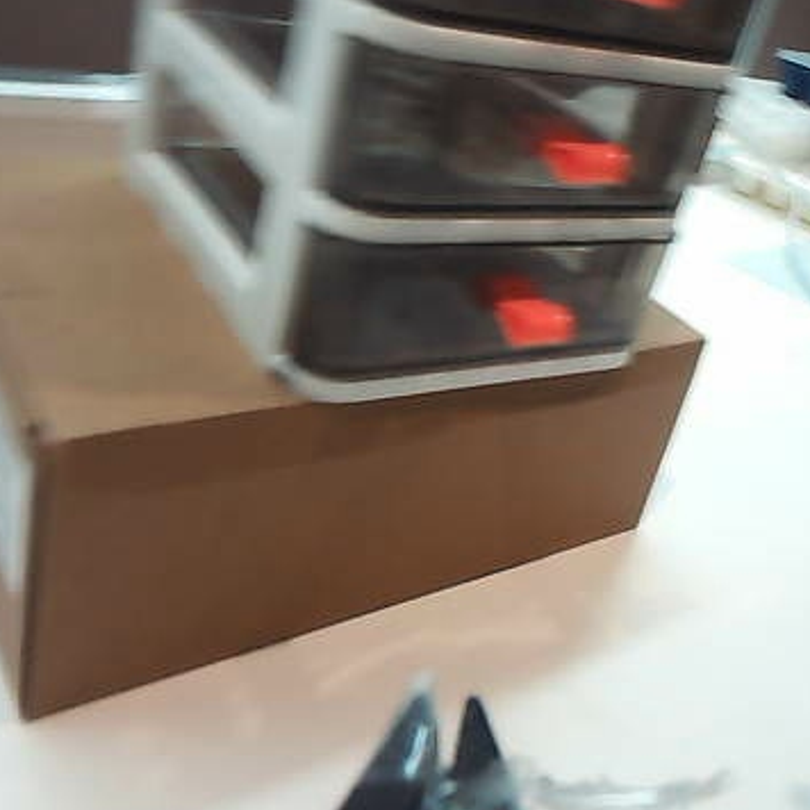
1. Please report the up or down distance, in the wrist camera image, between the gripper's pointing line and the drawer at (465, 71).
Up by 7 mm.
2. Work out how far the drawer at (465, 71) is from the camera's viewpoint.
266 mm.
